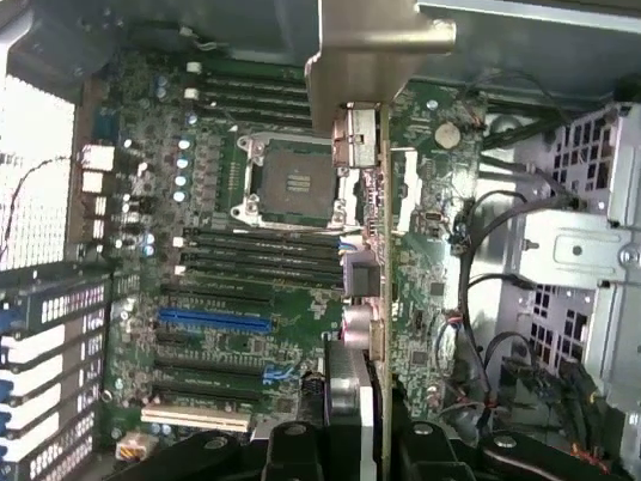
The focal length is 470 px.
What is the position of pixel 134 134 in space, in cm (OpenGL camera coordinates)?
(-14.8, 8.4, -37.9)

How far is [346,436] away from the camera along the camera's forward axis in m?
0.11

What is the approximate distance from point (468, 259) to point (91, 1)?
31.1cm

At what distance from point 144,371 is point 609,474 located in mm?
367

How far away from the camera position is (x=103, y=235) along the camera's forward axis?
0.37 metres

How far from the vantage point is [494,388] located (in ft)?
1.21

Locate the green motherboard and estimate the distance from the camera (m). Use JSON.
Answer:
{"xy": [421, 259], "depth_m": 0.380}

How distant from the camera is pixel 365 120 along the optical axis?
0.12m

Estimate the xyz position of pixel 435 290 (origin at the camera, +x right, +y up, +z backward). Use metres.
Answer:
(0.094, -0.040, -0.379)

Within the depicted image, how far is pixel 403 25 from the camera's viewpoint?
0.293ft

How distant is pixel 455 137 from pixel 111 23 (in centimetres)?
25.9

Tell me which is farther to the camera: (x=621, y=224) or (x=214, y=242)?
(x=214, y=242)

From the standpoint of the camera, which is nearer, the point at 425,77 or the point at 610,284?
the point at 610,284

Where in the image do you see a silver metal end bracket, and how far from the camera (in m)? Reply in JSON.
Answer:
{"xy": [370, 42], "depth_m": 0.090}

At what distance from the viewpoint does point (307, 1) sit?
0.25 metres

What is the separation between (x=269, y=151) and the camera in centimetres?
37.6

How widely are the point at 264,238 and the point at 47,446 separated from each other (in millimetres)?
207

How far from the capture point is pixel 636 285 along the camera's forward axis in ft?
0.99
